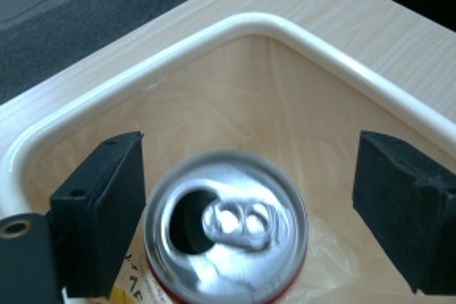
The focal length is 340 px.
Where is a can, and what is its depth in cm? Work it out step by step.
Pixel: (225, 227)
Endpoints: (144, 235), (307, 235)
Size in pixels = 307 - 144 = 163 px
Physical size ≈ 5.3 cm
Depth = focal length * physical size / size in pixels = 340 * 5.3 / 163 = 11.1 cm
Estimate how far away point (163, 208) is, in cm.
11.7
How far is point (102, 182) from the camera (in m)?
0.074
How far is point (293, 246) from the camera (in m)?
0.108
